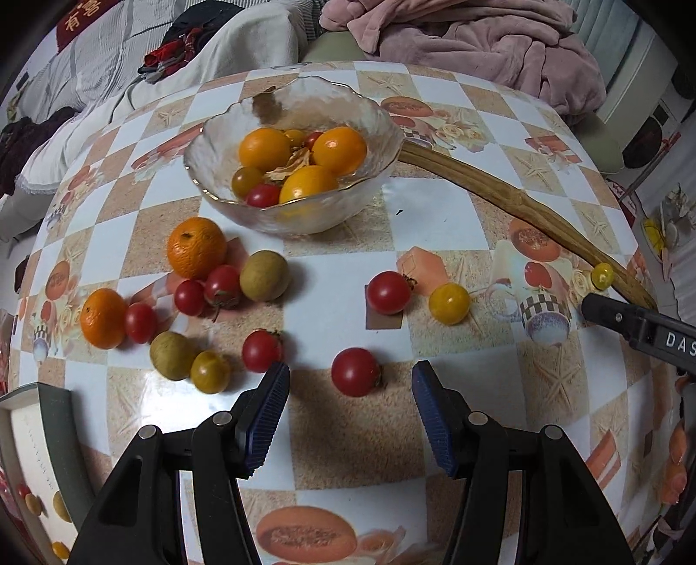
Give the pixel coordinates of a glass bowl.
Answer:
(383, 126)

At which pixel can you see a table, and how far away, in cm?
(435, 270), 15.2 cm

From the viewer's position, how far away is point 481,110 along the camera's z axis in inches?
8.87

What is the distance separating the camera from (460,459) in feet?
0.202

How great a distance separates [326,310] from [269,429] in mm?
72

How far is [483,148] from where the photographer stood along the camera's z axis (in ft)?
0.657

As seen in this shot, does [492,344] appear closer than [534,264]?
Yes

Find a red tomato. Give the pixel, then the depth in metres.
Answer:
(356, 371), 0.111 metres

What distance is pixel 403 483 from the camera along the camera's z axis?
0.359 ft

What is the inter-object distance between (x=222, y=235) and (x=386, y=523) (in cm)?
18.0

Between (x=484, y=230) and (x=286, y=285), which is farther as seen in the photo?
(x=484, y=230)

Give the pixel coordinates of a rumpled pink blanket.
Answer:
(478, 39)

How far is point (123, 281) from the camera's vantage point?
5.59 inches

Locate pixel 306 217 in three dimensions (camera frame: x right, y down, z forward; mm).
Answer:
(-21, -37, 123)

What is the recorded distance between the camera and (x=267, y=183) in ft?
0.485

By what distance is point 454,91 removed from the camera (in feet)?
0.765

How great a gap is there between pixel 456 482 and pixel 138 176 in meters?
0.344

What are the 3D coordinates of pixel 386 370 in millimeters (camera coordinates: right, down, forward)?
(18, 37, 131)

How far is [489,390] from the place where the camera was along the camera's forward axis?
0.418ft
